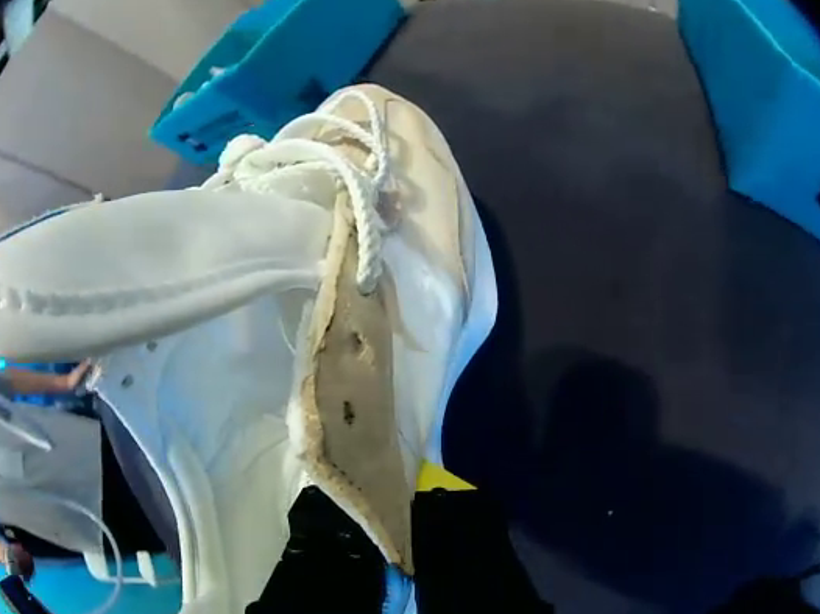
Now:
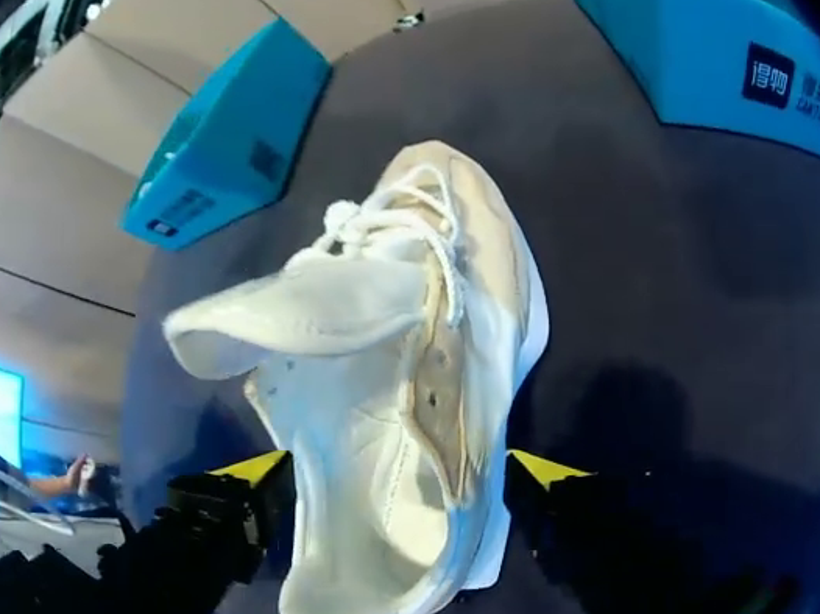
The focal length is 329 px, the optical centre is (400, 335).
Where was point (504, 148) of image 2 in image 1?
[565, 158]
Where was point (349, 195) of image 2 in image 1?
hidden
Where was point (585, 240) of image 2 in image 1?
[617, 280]
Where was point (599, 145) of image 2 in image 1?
[659, 188]
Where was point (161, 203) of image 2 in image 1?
[198, 118]
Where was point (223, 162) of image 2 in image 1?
[271, 92]
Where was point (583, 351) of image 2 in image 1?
[583, 386]
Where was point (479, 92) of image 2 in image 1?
[554, 90]
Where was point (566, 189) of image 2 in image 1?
[615, 222]
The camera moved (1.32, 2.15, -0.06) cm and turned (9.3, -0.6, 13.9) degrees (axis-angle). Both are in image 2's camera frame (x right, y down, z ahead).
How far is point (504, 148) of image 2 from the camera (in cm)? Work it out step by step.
In image 1: (565, 158)
Lens distortion: too large to triangulate
Depth by eye ≈ 22.2 cm
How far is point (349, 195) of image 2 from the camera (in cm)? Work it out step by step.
In image 1: hidden, so can't triangulate
Depth by eye ≈ 29.4 cm
